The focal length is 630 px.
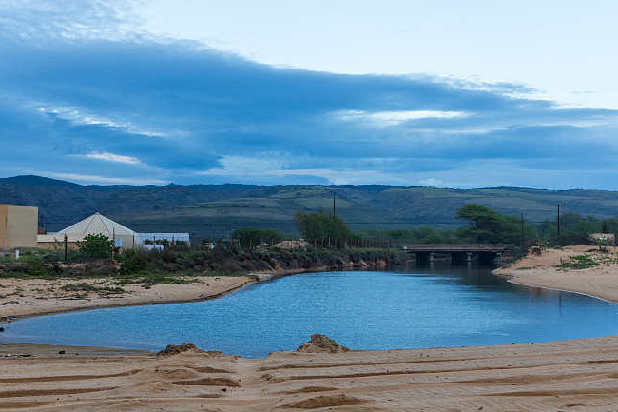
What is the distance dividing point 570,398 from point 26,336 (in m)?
12.6

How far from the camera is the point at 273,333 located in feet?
57.5

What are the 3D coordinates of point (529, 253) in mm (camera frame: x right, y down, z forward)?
(20738, 4488, 60036)

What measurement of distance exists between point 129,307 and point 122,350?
9.99m

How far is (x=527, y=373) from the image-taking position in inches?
376

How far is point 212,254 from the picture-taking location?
47.7 metres

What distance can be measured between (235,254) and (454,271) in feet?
73.5

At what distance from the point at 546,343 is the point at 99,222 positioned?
51.9 metres

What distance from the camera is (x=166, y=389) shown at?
8214 mm

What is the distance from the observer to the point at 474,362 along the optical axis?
36.1 ft

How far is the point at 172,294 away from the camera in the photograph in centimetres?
2769

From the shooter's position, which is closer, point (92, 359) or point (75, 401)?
point (75, 401)

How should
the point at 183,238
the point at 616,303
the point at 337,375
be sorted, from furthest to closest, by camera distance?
the point at 183,238 → the point at 616,303 → the point at 337,375

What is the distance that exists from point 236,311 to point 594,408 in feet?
55.4

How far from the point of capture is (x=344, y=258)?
74.0 meters

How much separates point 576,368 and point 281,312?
14193 millimetres

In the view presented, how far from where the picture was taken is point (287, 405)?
749 cm

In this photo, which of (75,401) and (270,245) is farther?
(270,245)

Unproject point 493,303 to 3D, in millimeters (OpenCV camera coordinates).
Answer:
(7963, 4181, 27430)

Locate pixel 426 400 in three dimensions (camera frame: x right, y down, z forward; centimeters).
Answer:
(144, 238, 781)

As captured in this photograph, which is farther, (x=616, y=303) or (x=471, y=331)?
(x=616, y=303)

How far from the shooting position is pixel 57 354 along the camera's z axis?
40.2 feet

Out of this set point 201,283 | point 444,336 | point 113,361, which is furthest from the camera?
point 201,283
